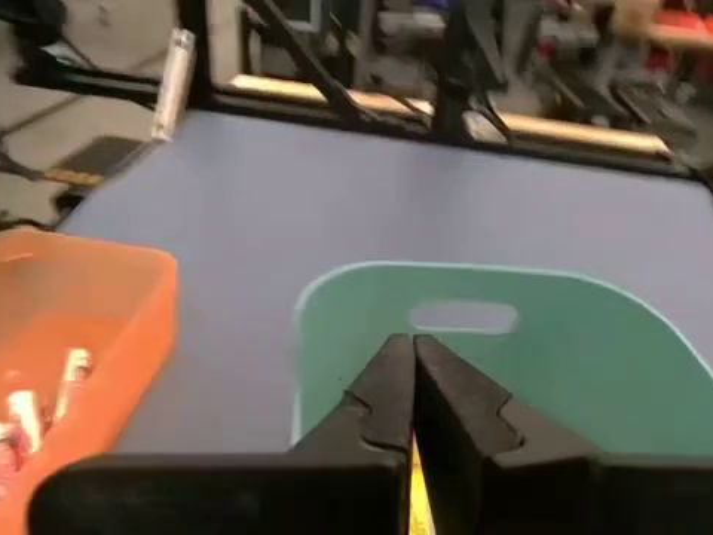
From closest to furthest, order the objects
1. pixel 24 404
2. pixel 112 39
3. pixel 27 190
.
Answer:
pixel 24 404 → pixel 27 190 → pixel 112 39

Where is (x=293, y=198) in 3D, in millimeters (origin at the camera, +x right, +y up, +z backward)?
(-68, 75, -527)

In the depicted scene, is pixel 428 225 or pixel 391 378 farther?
pixel 428 225

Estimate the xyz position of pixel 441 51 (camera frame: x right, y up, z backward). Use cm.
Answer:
(6.9, 17.4, -38.3)

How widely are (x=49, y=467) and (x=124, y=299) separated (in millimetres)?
139

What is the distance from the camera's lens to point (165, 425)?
0.293m

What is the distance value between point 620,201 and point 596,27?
281mm

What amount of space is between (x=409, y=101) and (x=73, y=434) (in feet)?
2.206

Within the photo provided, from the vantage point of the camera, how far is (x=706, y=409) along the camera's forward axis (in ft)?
0.677

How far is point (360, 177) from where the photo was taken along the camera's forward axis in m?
0.579

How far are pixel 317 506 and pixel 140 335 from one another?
0.278m

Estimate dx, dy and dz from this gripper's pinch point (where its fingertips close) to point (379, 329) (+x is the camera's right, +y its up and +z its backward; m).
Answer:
(-0.001, -0.016, -0.160)

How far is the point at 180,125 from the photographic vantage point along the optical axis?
0.649 meters

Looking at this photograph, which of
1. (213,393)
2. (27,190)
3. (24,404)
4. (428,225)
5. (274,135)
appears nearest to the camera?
(24,404)

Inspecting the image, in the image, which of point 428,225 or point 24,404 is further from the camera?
point 428,225

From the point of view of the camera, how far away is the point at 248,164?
58.0cm

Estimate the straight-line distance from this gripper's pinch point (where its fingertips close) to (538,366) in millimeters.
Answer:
207

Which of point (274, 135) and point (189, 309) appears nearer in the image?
point (189, 309)

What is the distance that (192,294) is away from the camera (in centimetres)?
38.9

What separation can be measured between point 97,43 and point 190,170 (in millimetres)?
3594

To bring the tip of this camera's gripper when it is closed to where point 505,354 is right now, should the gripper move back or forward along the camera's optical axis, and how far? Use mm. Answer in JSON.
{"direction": "forward", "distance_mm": 176}

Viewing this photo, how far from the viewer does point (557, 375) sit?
0.286 m

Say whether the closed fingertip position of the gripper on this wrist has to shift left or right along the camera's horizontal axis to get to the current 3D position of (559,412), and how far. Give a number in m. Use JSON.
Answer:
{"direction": "right", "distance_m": 0.113}

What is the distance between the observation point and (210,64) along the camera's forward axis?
2.216 ft

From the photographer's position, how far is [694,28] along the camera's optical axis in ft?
8.403

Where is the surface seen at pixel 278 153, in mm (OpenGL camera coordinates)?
(-98, 143, -609)

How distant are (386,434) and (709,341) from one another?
459mm
